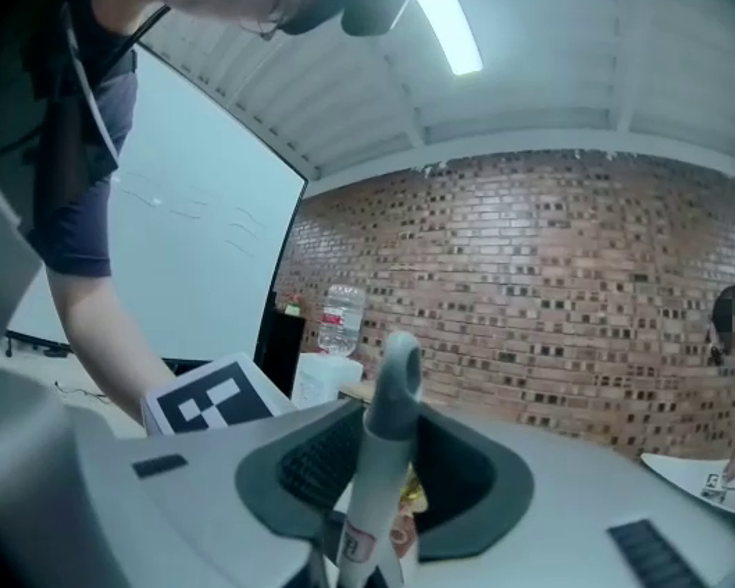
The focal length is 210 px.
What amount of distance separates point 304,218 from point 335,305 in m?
1.491

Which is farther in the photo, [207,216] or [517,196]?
[517,196]

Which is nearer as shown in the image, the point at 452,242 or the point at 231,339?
the point at 231,339

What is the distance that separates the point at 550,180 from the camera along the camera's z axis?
36.70 inches

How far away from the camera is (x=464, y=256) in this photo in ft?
3.867

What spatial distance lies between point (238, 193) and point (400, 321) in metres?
1.099

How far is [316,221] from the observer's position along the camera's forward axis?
7.035 ft

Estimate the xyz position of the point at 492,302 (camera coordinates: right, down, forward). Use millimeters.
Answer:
(687, 47, 1030)

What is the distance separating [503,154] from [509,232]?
663 millimetres

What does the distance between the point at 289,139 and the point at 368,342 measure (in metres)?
2.333

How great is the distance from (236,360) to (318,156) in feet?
8.998

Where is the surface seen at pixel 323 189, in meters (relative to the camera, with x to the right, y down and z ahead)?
(-0.526, -1.195, 2.253)

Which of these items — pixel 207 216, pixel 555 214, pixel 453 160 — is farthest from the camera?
pixel 453 160

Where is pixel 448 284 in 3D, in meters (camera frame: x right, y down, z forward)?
(0.486, -0.059, 1.202)

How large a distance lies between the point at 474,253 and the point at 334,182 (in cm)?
175.1

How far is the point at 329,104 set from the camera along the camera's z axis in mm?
1496

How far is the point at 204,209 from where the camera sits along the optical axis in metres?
0.589

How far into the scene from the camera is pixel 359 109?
1.499 m

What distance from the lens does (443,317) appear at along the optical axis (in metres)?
1.172

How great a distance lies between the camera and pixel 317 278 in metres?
1.892

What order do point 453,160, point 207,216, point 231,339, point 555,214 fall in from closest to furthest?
point 207,216, point 231,339, point 555,214, point 453,160

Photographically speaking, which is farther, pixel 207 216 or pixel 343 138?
pixel 343 138

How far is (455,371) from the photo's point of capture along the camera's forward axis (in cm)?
105.9
